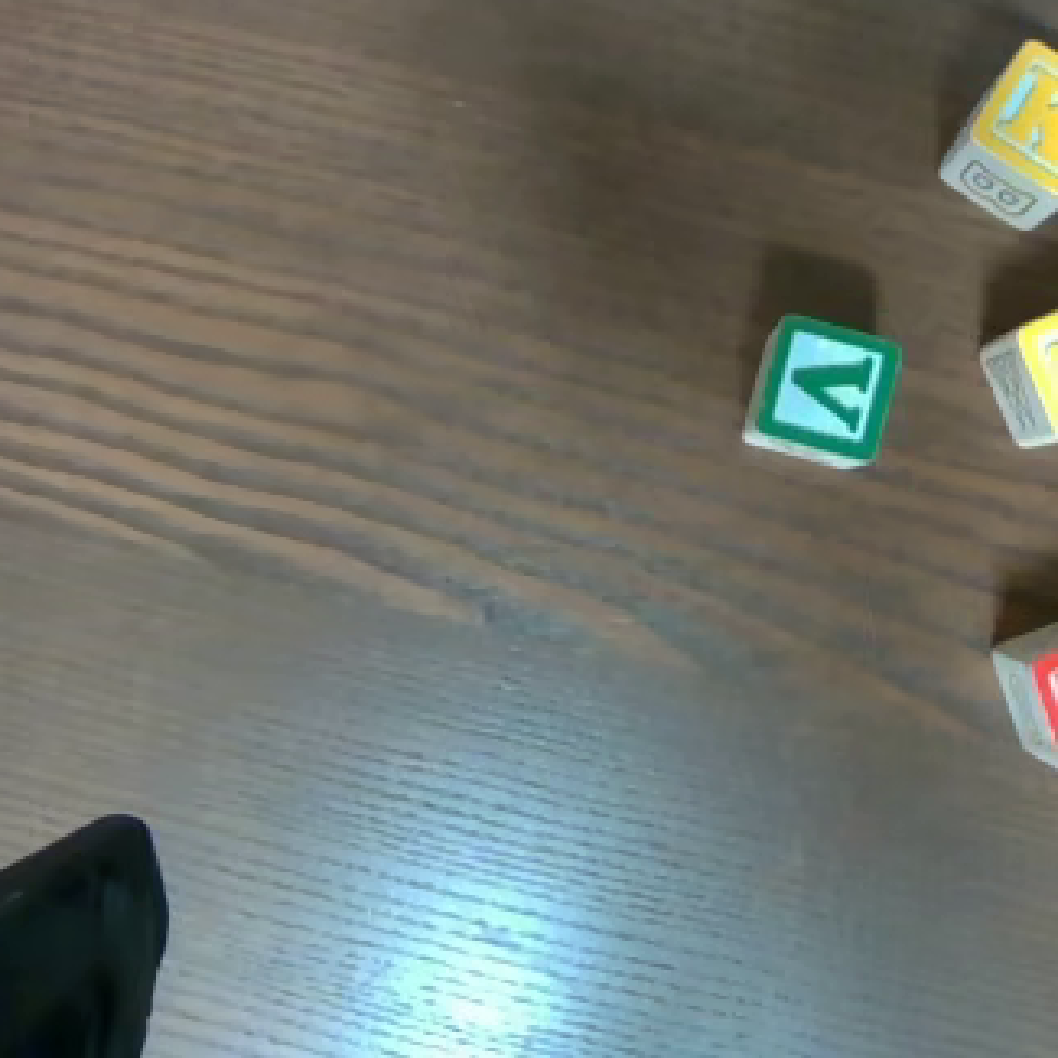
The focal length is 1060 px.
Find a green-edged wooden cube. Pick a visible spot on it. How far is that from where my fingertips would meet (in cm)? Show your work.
Where the fingertips would meet: at (652, 882), depth ≈ 9.5 cm
Green-edged wooden cube: at (831, 369), depth ≈ 25.7 cm
Ahead = object depth − fingertip depth = 25.7 − 9.5 = 16.2 cm
Right of the fingertips ≈ 4.2 cm
Down from the fingertips ≈ -6.7 cm
Total distance = √(ahead² + right² + down²) = √(16.2² + 4.2² + (-6.7)²) = 18.0 cm
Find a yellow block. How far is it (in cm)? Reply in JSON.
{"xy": [1049, 118], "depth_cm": 26.0}
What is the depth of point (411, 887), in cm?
28.3
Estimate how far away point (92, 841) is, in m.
0.087
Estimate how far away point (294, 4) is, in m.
0.288
